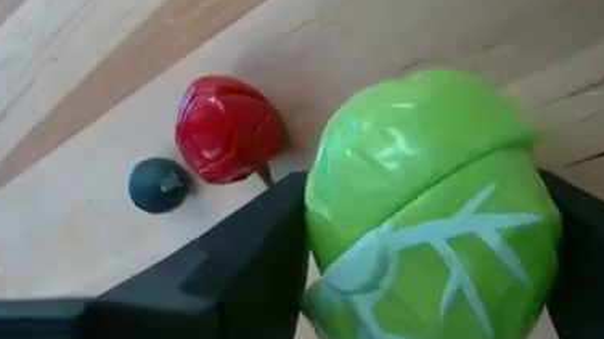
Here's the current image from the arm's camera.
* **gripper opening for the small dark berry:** 16 millimetres
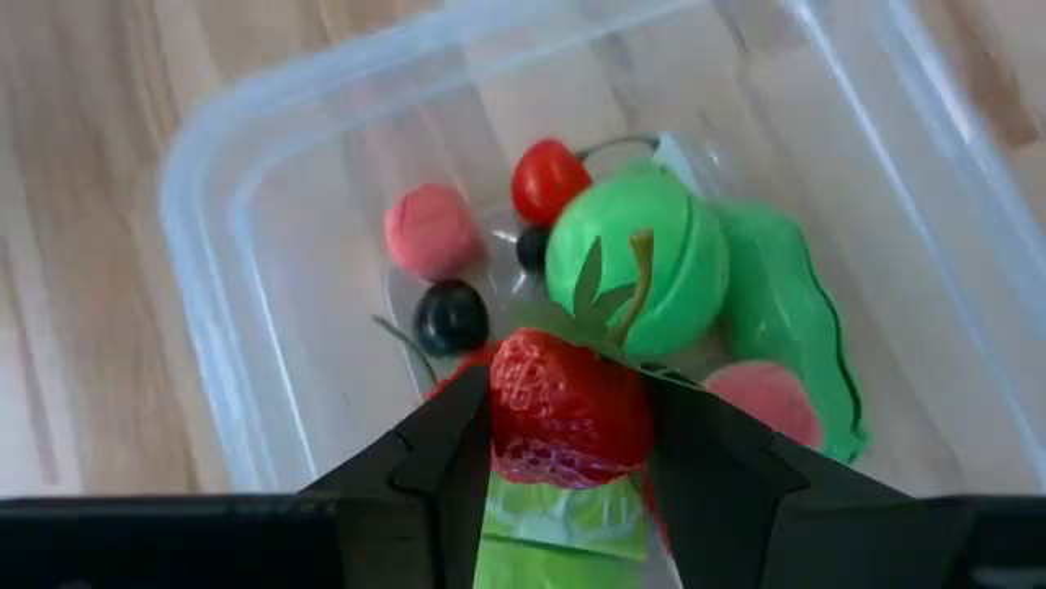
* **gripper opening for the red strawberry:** 27 millimetres
